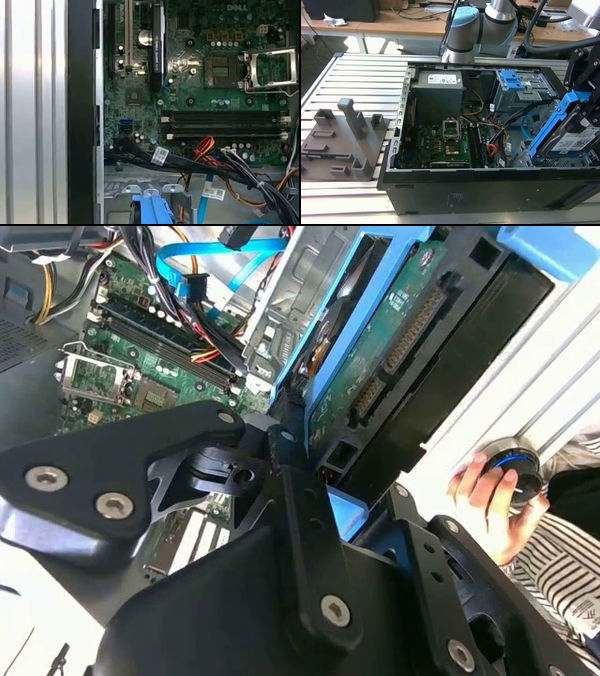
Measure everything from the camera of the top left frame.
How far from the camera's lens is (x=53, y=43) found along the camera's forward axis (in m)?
0.426

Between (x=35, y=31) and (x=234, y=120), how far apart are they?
0.929 feet

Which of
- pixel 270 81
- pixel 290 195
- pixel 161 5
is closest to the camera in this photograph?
pixel 161 5

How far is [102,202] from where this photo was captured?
238 mm

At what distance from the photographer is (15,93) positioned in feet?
1.357

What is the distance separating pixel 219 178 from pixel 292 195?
0.304ft

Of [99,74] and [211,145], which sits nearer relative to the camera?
[99,74]

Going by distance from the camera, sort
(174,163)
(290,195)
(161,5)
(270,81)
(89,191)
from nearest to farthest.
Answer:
(89,191) < (174,163) < (161,5) < (290,195) < (270,81)

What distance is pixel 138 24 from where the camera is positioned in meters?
0.411

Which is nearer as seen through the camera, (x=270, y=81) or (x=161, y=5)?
(x=161, y=5)

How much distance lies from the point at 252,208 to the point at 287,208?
0.317 ft

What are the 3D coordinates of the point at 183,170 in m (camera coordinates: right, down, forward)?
(0.036, 0.061, 0.328)

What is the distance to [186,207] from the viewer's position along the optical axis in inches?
9.94

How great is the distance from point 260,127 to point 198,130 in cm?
7.7

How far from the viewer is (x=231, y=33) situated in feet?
1.381

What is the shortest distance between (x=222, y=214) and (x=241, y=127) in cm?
11.5

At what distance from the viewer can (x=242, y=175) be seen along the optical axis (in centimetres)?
34.3

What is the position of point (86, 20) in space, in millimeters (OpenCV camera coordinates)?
(-48, -69, 247)

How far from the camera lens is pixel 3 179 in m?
0.399

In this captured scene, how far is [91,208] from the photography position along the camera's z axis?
0.755ft

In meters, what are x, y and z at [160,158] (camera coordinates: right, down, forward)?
(0.011, 0.047, 0.321)

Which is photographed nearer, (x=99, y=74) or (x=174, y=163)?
(x=99, y=74)

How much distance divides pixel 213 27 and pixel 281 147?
0.577 ft
